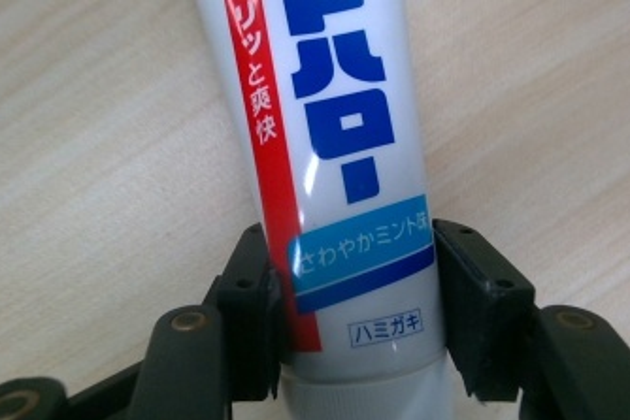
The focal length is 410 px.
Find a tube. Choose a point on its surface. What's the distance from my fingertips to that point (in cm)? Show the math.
Where the fingertips would meet: at (353, 253), depth: about 11.4 cm
Tube: at (314, 61), depth: about 7.1 cm
Forward = object depth - fingertip depth = 7.1 - 11.4 = -4.3 cm
Right of the fingertips: about -1.0 cm
Down from the fingertips: about -3.6 cm
Straight-line distance = sqrt(forward^2 + right^2 + down^2) = sqrt((-4.3)^2 + (-1.0)^2 + (-3.6)^2) = 5.7 cm
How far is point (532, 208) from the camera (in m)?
0.12
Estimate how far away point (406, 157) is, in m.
0.08
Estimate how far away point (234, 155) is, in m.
0.12
